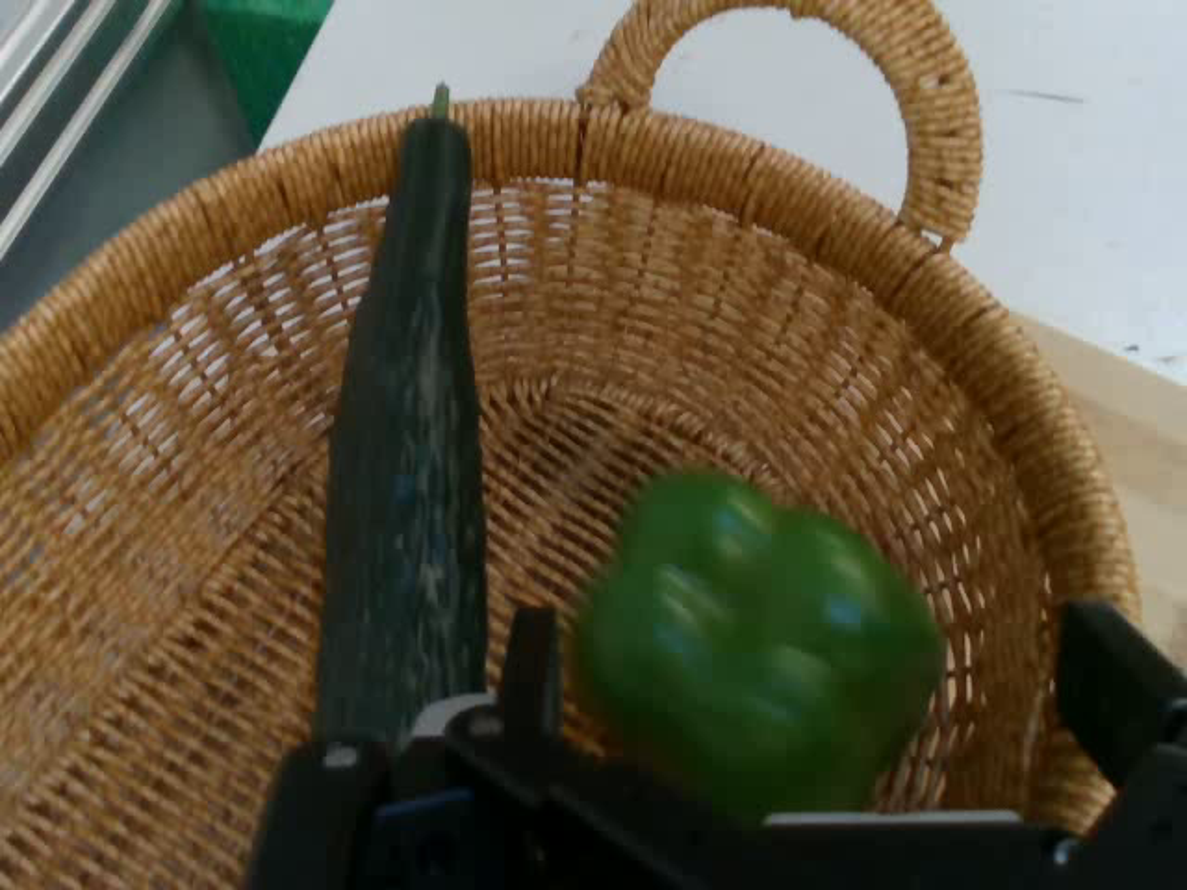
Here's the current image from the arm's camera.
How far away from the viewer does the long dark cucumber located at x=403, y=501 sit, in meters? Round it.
0.23
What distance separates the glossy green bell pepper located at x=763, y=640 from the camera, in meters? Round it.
0.23
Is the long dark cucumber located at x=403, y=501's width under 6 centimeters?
Yes
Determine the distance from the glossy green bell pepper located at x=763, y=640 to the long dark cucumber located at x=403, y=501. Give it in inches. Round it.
3
